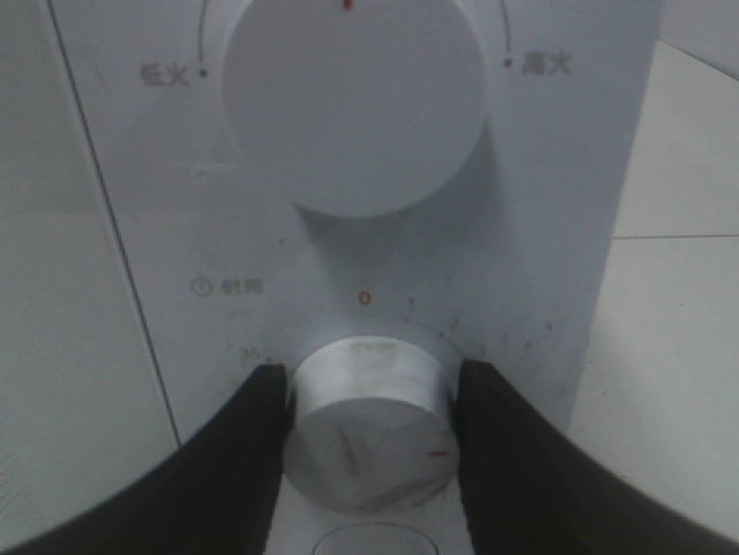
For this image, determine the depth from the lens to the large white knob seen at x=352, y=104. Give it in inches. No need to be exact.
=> roughly 3 inches
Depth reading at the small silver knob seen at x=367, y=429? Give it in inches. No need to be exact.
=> roughly 4 inches
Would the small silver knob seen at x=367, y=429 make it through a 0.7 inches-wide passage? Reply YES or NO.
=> NO
